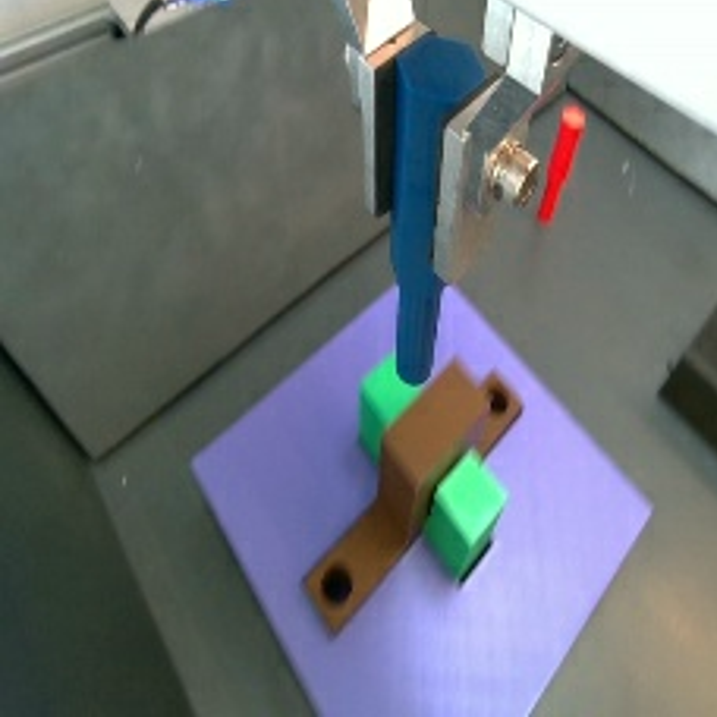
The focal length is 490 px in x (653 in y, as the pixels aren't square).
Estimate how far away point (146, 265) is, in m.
0.394
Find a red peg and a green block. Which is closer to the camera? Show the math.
Red peg: at (570, 127), depth: about 46.7 cm
Green block: at (466, 504), depth: about 27.9 cm
Compare the depths: 27.9 < 46.7
Answer: green block
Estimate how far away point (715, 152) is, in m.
0.571
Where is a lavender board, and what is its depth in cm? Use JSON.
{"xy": [290, 476], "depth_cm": 33.6}
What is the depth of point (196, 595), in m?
0.347
